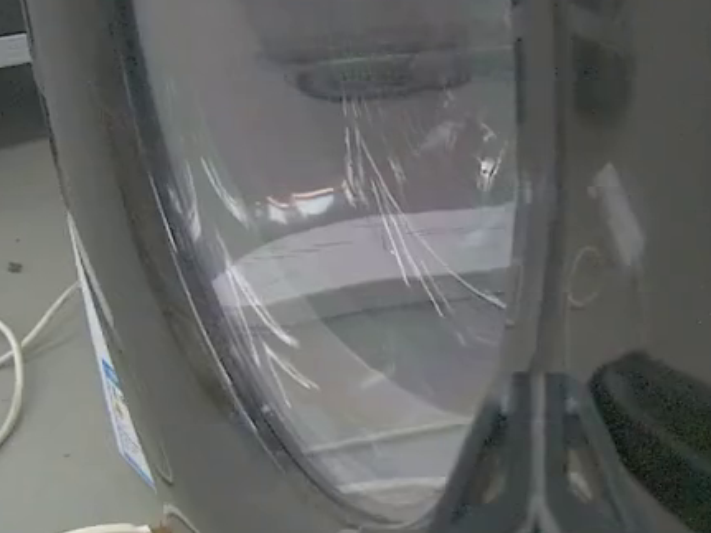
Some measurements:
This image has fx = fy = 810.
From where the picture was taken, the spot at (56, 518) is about 0.714 m away.
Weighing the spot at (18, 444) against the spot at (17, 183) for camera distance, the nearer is the spot at (18, 444).
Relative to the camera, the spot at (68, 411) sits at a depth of 0.831 m.
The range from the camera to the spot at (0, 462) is 0.771 m.
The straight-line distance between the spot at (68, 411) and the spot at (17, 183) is 0.485 m.
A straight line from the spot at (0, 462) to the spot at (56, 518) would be 0.093 m long.
